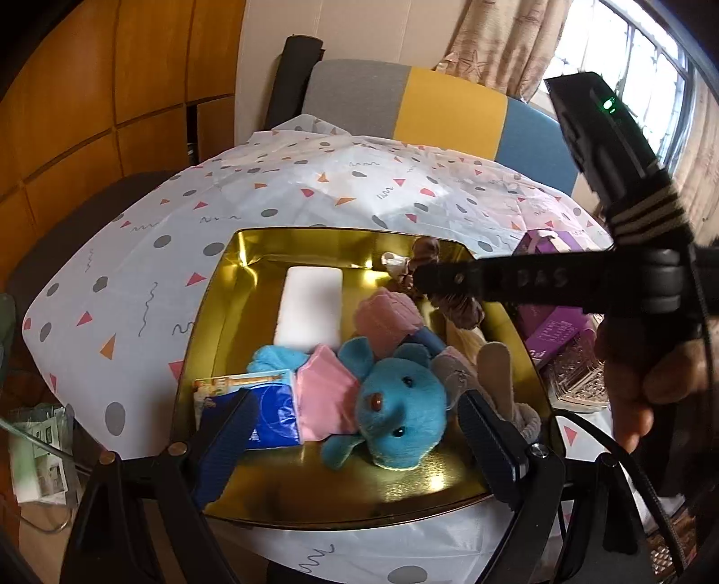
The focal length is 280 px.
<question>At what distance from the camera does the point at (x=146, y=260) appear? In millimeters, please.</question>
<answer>307 mm</answer>
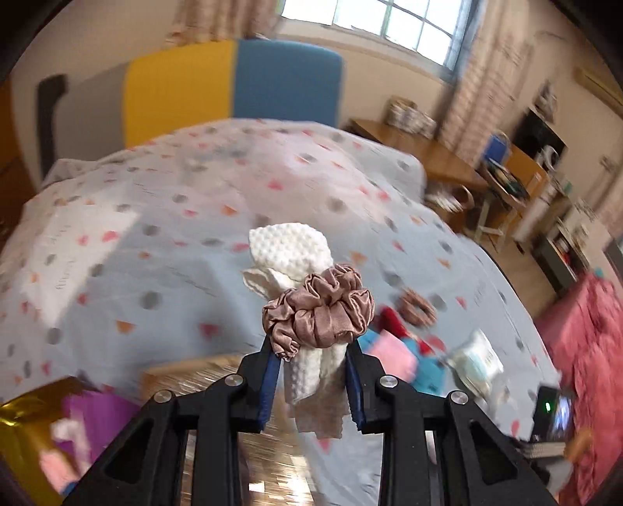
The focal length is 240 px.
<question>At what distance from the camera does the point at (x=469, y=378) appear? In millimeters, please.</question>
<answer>271 mm</answer>
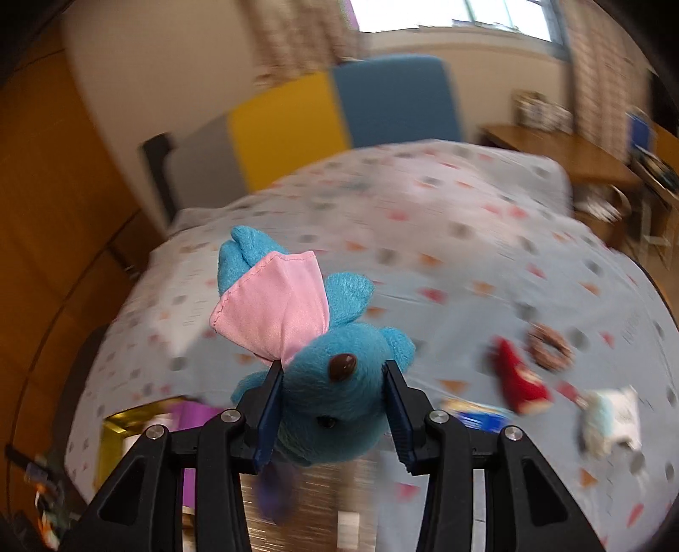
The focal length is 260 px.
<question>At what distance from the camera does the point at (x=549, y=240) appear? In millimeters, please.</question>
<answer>358 mm</answer>
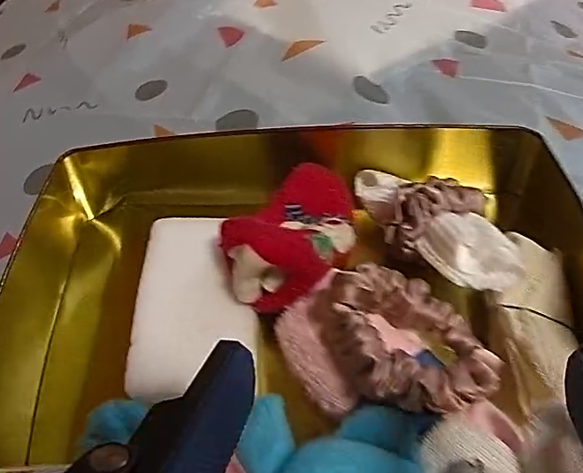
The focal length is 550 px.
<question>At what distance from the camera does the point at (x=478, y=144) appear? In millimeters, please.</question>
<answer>296 mm</answer>
